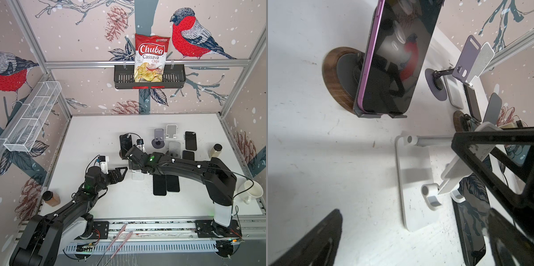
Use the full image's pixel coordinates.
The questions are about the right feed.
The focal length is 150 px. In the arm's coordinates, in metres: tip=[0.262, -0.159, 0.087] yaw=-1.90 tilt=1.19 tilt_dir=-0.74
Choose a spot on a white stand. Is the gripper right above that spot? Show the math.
White stand: pixel (413, 191)
Going straight down, the gripper lands at: (355, 219)
Offset right in the picture ≈ 0.073 m
Offset up in the picture ≈ 0.032 m
Picture right, in the arm's axes = (cos(yaw), sin(yaw)) = (cos(-1.90), sin(-1.90)) = (-0.323, -0.946)
Picture up, in the arm's axes = (-sin(yaw), cos(yaw)) = (0.946, -0.323)
Move = offset right · picture right + offset up · picture up = 0.073 · (-0.323, -0.946) + 0.032 · (0.946, -0.323) = (0.007, -0.079) m
Target = tip + move = (0.262, -0.159) + (0.007, -0.079) = (0.269, -0.238) m
Length of the move = √(0.007² + (-0.079)²) = 0.079 m
Lined up (within 0.02 m)? 0.079 ≥ 0.02, so no
